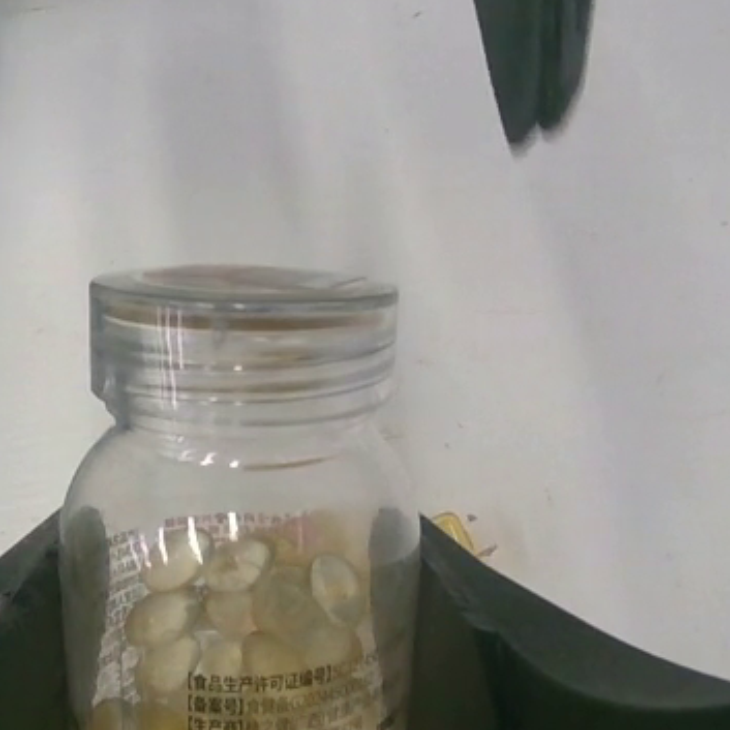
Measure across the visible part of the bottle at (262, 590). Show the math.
Actual span ≈ 4.7 cm
Edges: (63, 590), (414, 590)
Span in pixels = 414 - 63 = 351 px
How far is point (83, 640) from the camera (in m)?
0.105
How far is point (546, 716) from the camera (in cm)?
6.7
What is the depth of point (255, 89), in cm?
45.3
